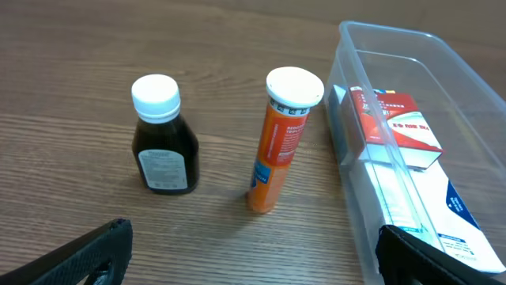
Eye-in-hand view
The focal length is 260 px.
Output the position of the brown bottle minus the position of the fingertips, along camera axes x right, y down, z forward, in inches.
-2.5, -1.3, 3.6
